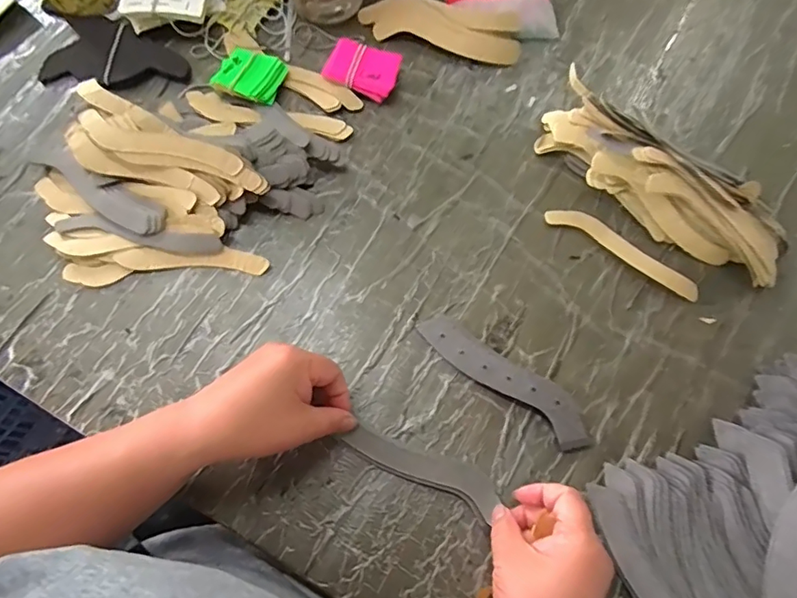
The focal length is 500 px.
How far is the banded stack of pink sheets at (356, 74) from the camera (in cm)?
50.3
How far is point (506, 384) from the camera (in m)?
0.413
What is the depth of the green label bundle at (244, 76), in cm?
49.8
